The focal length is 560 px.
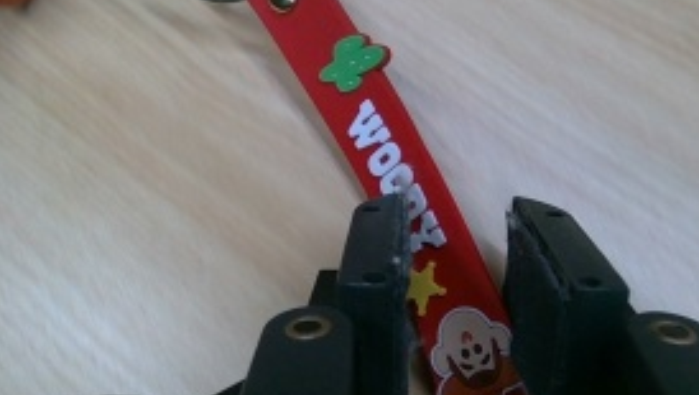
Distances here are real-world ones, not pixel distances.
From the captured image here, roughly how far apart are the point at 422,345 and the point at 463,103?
0.066 m

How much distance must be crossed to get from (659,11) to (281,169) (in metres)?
0.104

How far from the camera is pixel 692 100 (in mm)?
129

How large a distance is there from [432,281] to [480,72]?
64mm

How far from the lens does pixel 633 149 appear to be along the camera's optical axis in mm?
127

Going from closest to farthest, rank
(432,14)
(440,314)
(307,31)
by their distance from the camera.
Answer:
(440,314), (307,31), (432,14)

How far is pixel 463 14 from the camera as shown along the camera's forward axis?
14.3cm

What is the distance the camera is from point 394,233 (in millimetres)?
87

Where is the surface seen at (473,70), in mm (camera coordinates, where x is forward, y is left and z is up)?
(138, -31, 32)

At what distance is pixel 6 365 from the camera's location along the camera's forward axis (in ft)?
0.433

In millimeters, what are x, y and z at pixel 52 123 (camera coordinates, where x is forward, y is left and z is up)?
(148, 74, 18)

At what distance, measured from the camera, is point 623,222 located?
0.403 feet

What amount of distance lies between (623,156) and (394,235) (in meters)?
0.074

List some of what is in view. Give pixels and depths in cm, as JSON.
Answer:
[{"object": "red strap", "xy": [383, 136], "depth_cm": 11.1}]

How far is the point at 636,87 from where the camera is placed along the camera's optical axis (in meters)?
0.132

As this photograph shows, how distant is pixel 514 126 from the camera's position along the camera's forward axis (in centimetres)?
13.3

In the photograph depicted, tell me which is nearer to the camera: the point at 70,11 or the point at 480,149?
the point at 480,149

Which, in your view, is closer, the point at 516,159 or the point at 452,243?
the point at 452,243
